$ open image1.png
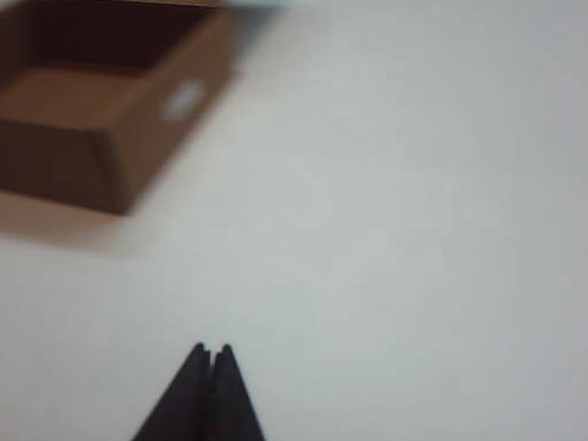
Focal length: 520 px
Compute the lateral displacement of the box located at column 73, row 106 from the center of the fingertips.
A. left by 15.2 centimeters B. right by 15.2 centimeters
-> A. left by 15.2 centimeters
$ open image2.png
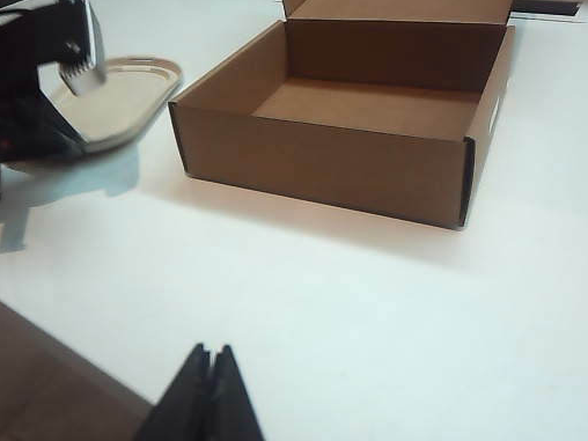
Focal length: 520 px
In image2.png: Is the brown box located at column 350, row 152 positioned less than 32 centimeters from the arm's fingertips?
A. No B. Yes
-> B. Yes
